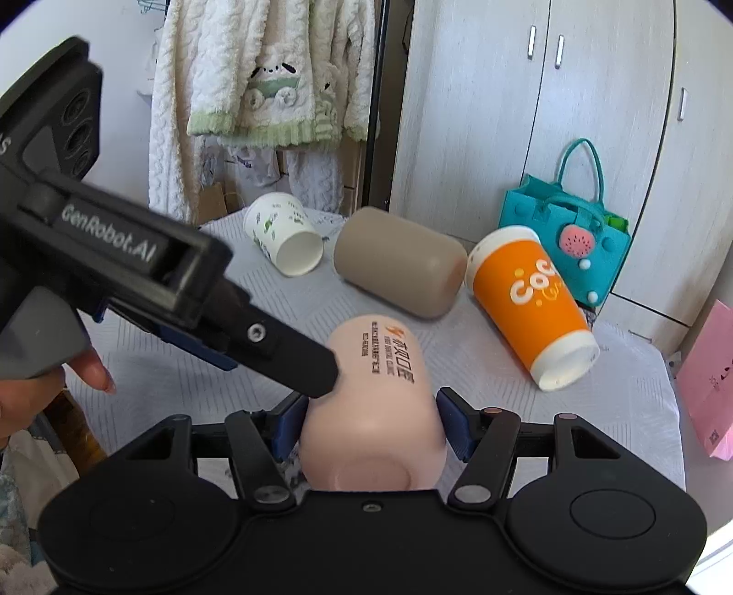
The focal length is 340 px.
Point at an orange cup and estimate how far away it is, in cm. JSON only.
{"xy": [512, 278], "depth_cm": 26.6}
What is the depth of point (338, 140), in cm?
81.3
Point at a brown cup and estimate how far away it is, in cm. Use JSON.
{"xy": [406, 263], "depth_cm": 27.8}
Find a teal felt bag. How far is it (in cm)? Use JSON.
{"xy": [586, 240], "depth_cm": 57.4}
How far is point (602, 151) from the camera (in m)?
0.63
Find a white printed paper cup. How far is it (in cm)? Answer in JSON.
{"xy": [276, 222], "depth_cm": 31.9}
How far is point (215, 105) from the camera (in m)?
0.51
